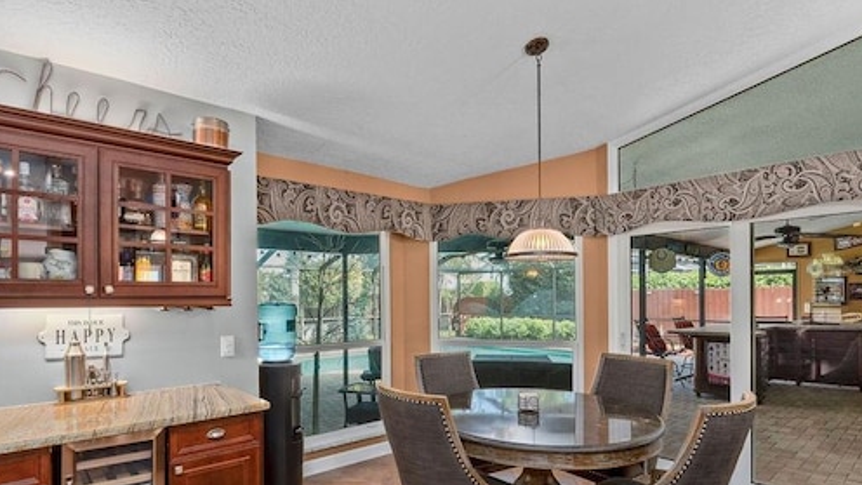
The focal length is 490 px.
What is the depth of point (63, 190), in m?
2.141
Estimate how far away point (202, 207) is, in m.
2.551
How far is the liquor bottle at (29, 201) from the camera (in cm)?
206.6
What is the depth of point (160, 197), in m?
2.400
